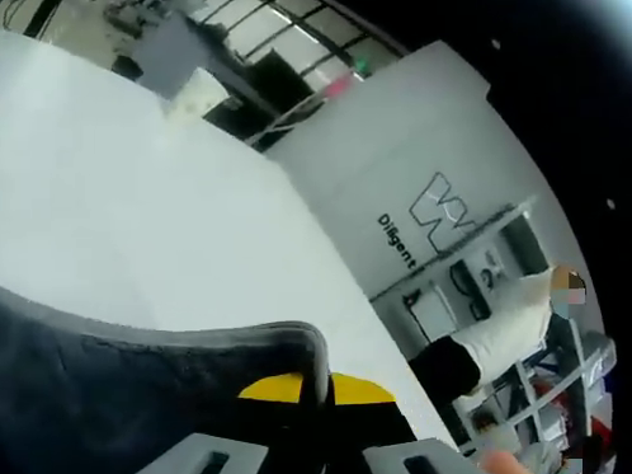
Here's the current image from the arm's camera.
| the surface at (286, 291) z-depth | 33 cm |
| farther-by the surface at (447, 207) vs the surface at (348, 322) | 176 cm |
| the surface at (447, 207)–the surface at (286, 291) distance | 228 cm |
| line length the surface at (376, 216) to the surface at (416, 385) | 191 cm |
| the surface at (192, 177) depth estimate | 30 cm |
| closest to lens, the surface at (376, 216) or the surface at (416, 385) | the surface at (416, 385) |
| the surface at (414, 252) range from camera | 230 cm |
